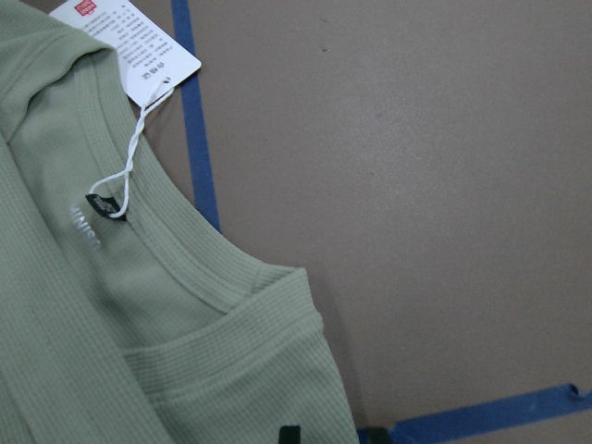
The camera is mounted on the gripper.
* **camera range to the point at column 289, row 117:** 21.5 centimetres
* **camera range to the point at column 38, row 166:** 21.1 centimetres
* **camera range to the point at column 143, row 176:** 20.5 centimetres
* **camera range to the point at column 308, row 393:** 16.0 centimetres
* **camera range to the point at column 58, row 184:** 20.6 centimetres
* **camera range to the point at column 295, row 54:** 23.0 centimetres
